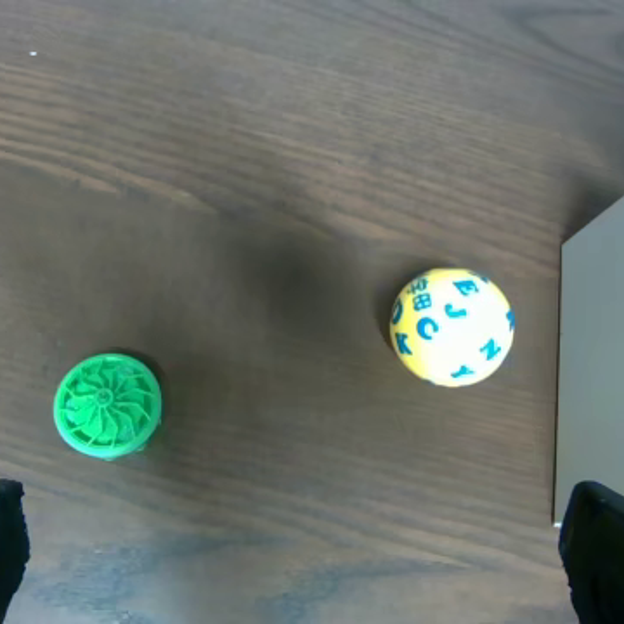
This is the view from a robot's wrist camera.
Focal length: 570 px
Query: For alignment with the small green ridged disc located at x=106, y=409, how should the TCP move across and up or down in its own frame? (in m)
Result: left by 0.088 m and down by 0.092 m
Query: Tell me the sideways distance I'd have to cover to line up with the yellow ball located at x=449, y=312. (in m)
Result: right by 0.082 m
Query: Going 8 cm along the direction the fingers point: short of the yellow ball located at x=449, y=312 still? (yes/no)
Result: yes
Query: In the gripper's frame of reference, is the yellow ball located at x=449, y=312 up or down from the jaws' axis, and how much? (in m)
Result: down by 0.053 m
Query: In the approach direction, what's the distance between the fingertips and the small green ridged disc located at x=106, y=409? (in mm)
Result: ~156 mm
